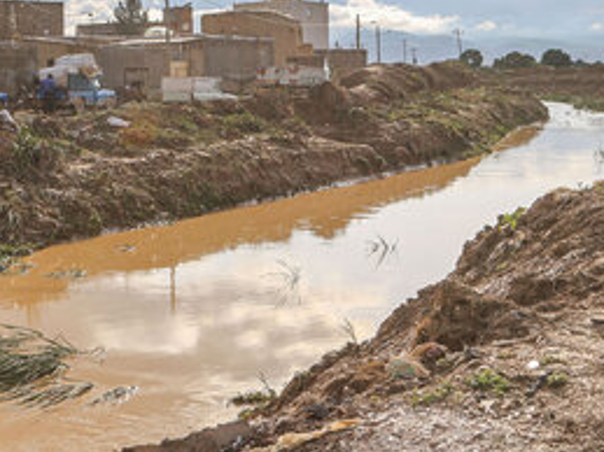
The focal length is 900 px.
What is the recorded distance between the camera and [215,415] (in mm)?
9443

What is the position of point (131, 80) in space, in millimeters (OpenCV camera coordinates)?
(-8320, -7146, 43082)

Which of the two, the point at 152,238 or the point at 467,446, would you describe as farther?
the point at 152,238

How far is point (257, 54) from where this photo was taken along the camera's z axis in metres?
56.5

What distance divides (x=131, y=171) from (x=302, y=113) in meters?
14.4

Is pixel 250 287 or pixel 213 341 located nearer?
pixel 213 341

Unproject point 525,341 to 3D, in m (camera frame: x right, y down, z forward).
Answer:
(1.75, 0.91, 7.63)

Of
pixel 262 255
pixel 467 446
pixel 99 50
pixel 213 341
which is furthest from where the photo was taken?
pixel 99 50

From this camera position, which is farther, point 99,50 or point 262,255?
point 99,50

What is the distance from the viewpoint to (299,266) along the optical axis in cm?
1710

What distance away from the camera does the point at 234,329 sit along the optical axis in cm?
1273

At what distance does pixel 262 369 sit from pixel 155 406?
1746 millimetres

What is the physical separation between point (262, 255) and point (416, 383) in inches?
458

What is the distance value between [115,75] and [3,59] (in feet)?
28.4

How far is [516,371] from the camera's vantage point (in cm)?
676

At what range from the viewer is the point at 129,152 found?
2457 cm

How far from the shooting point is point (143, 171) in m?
23.0

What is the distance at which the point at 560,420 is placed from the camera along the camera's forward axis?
5968mm

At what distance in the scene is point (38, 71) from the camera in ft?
115

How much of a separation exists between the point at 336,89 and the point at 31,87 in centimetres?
1246

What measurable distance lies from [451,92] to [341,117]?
75.5 feet

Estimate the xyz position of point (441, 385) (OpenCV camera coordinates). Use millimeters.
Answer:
(956, 1116, 6650)

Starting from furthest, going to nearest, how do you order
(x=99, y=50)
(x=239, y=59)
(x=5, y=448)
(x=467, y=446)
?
(x=239, y=59)
(x=99, y=50)
(x=5, y=448)
(x=467, y=446)
